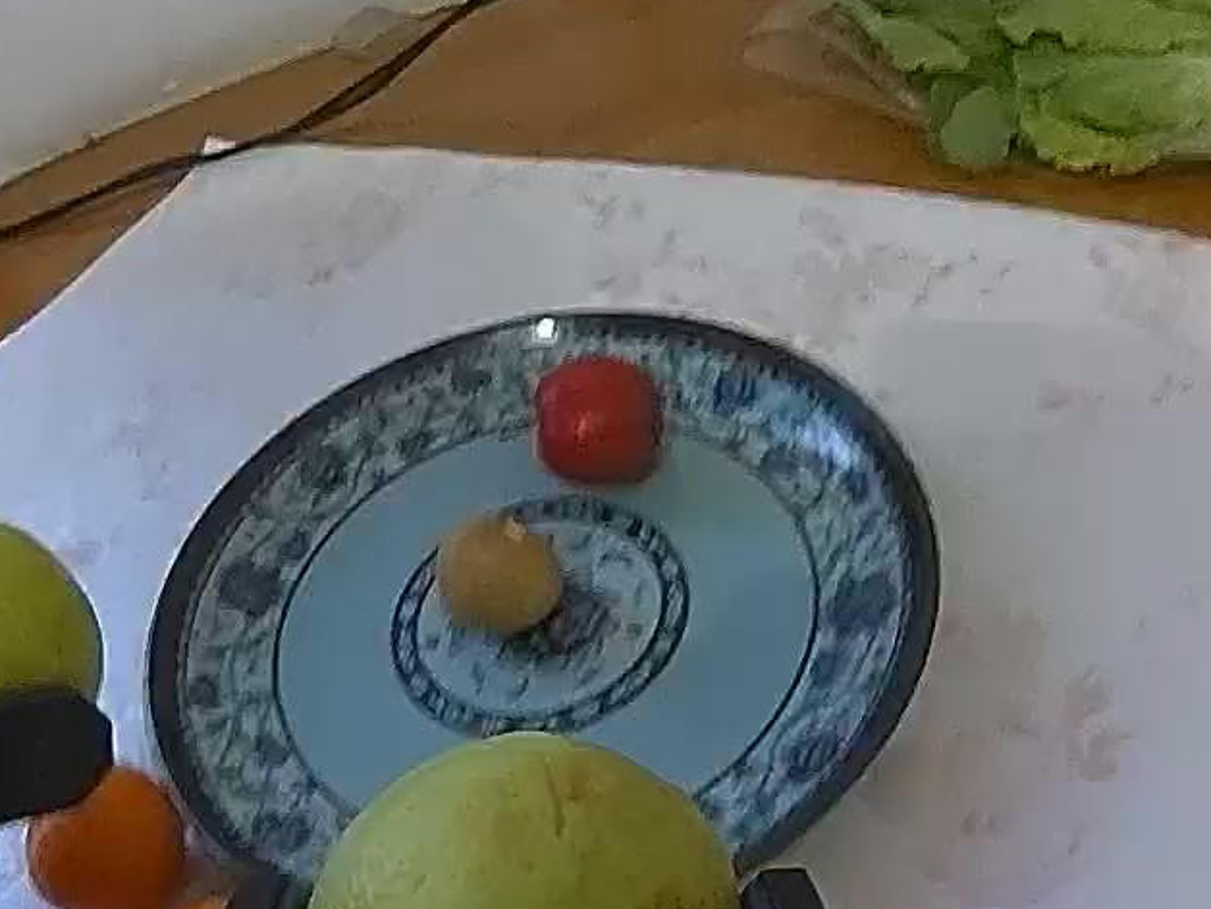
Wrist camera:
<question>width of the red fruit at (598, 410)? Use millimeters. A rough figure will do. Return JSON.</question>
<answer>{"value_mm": 29}</answer>
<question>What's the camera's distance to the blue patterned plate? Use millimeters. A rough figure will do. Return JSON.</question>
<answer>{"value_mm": 248}</answer>
